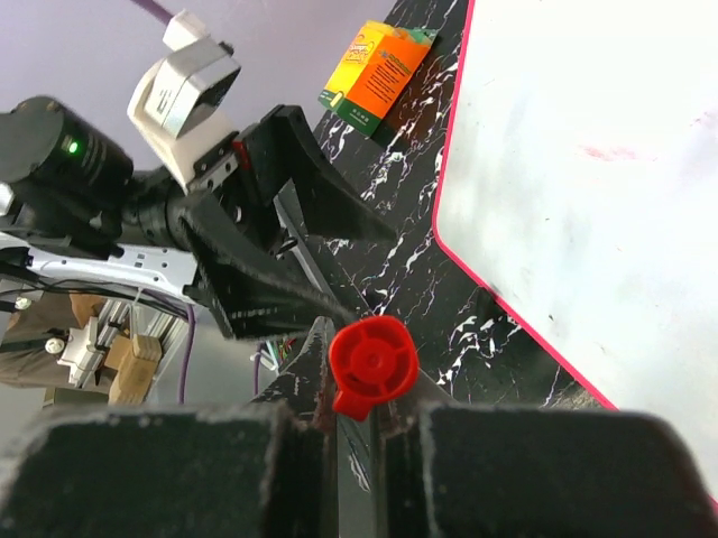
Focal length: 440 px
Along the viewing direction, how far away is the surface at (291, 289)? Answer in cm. About 25.0 centimeters from the camera.
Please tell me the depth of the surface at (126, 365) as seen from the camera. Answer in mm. It's about 926 millimeters away.
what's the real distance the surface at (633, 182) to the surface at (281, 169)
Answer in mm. Roughly 220 millimeters in a straight line.
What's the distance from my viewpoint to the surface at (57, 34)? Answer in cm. About 58.1 centimeters from the camera.
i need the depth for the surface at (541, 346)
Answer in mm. Close to 344 millimeters.
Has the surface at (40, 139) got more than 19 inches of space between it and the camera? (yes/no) no
